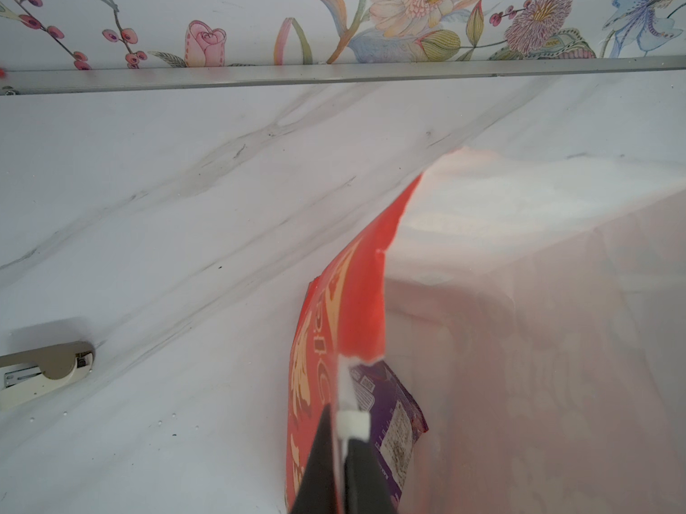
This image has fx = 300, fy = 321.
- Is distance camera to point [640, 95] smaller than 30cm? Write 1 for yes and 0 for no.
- 0
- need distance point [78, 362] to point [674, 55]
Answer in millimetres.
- about 943mm
